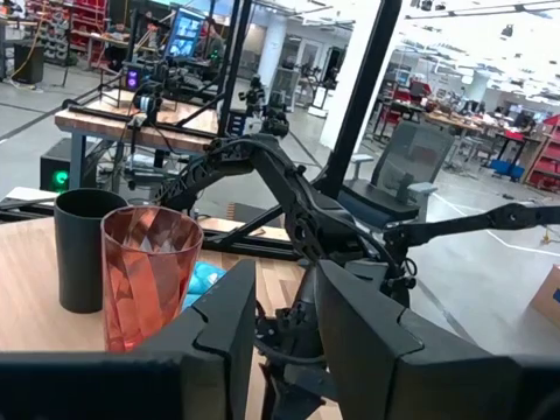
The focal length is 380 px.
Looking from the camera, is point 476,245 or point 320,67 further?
point 320,67

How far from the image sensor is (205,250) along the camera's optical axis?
3.014 feet

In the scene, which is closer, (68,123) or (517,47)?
(68,123)

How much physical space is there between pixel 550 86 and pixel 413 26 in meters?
2.071

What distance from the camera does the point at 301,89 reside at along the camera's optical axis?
5718 millimetres

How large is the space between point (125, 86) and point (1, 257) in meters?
2.271

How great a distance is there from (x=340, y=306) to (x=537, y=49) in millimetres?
6631

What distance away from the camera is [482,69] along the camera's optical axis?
559.7cm

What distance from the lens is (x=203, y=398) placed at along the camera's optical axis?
4.2cm

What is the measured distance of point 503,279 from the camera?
3.473 m

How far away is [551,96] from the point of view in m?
5.540

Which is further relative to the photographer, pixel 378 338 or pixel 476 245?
pixel 476 245

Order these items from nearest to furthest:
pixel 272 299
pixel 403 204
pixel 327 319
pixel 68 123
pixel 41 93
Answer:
pixel 327 319 < pixel 272 299 < pixel 68 123 < pixel 403 204 < pixel 41 93

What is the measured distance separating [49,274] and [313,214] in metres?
0.349

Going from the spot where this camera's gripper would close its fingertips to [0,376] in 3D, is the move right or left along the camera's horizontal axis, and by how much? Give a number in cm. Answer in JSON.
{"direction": "left", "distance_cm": 2.9}

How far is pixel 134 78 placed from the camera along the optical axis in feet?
7.952

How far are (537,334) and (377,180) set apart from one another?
1.564 meters

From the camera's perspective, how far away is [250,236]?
3.275 feet

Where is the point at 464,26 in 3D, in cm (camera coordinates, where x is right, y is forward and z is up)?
(254.7, 536.6, 254.2)

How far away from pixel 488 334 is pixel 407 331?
2.982m

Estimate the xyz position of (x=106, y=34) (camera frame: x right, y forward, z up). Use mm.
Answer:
(-2390, 5049, 2421)

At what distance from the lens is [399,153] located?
294.5 centimetres

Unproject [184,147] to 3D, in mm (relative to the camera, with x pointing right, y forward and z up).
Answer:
(-458, 1790, 299)

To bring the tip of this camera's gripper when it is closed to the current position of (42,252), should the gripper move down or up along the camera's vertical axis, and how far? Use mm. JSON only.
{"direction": "down", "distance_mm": 39}

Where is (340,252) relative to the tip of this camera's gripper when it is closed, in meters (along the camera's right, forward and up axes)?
(0.068, 0.346, -0.031)

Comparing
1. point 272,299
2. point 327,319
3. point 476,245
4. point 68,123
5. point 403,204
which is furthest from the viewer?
point 476,245

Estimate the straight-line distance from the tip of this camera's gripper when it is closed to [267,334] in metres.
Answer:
0.329
